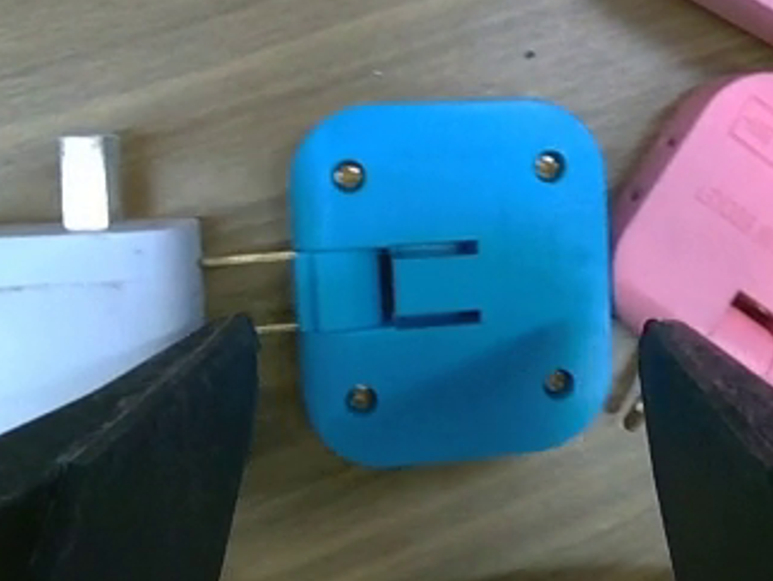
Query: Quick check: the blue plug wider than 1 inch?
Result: yes
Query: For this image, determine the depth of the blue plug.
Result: 6.5 inches
